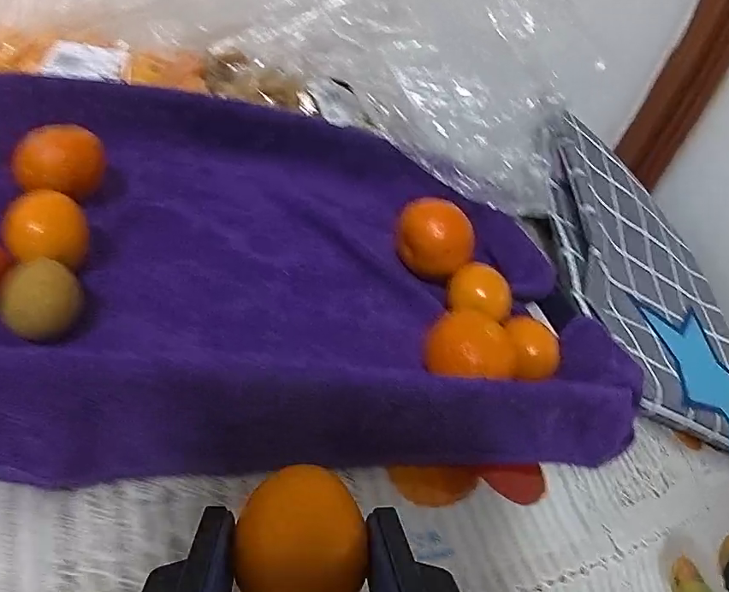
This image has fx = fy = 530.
<question>Pixel 301,103 vs pixel 502,510: is the first one farther from the camera?</question>
<answer>yes</answer>
<question>Distance of pixel 578,585 from the lens? Measure in metres.</question>
<answer>0.176m</answer>
<question>Quick one: depth of pixel 230,416? Measure in metres.</question>
<answer>0.138m</answer>
<question>In terms of distance to the camera, which is greater: pixel 387,119 or pixel 95,392?</question>
<answer>pixel 387,119</answer>
<question>So how far away from us is pixel 631,507 in this picture? Measure in metres.</question>
<answer>0.228m</answer>
